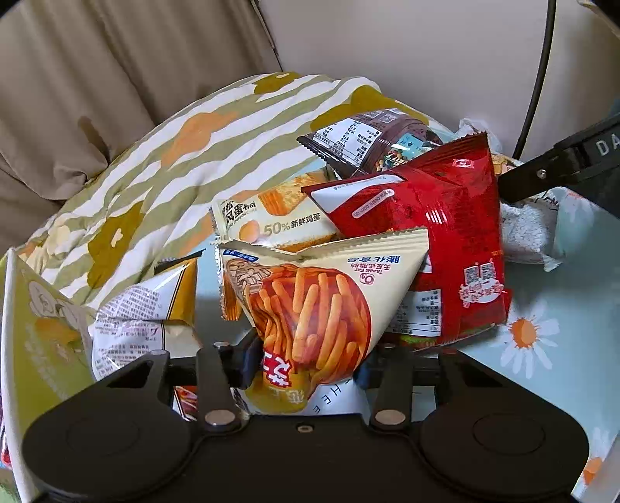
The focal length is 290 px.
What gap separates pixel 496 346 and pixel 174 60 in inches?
52.97

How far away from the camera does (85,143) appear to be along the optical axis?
0.80 m

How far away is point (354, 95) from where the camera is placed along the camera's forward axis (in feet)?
2.07

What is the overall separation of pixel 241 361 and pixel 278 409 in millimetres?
30

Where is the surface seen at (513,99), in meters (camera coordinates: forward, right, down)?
(0.481, 0.517, -0.423)

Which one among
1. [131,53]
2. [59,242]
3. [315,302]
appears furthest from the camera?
[131,53]

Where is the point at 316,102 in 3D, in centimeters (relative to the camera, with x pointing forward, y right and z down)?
(69.3, 2.9, -45.4)

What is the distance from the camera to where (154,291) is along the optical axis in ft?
0.47

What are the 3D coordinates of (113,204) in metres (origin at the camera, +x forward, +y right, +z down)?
(0.691, -0.563, -0.187)

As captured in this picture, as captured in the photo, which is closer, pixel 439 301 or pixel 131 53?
pixel 439 301

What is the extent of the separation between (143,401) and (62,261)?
0.88 m

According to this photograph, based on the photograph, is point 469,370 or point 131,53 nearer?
point 469,370

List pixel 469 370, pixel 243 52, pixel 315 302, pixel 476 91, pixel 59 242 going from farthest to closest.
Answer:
1. pixel 243 52
2. pixel 59 242
3. pixel 476 91
4. pixel 315 302
5. pixel 469 370

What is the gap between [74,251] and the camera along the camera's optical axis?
63.5cm

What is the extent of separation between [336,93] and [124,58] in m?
0.90

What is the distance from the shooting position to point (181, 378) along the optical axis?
93 mm

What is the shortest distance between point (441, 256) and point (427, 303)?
0.075 feet

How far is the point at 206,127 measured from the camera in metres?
0.76

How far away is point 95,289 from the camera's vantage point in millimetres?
540

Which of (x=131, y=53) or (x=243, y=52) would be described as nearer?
(x=131, y=53)

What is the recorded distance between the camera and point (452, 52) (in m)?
0.52

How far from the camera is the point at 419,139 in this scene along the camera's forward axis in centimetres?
16.8

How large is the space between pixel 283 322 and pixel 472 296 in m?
0.09
